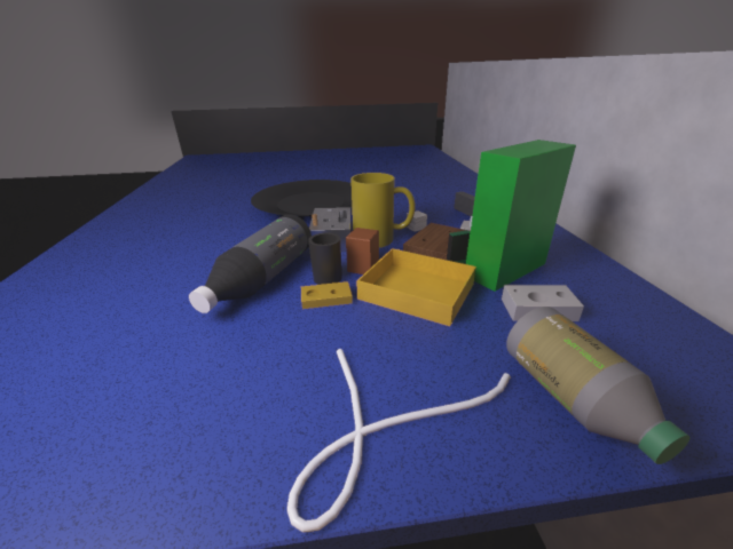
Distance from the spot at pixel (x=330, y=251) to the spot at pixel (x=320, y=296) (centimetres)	6.6
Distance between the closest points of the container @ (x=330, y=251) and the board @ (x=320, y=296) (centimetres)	1.4
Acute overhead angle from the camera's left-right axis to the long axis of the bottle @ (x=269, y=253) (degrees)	69
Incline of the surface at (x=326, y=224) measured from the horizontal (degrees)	1
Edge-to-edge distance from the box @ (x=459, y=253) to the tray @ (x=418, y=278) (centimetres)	1.1
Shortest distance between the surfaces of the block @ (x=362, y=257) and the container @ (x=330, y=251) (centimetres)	1.1
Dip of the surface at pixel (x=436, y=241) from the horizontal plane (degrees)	0
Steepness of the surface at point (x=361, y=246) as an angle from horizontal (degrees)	89
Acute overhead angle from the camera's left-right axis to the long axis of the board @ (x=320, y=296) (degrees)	10
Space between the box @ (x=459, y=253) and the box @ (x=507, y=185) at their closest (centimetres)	0.9
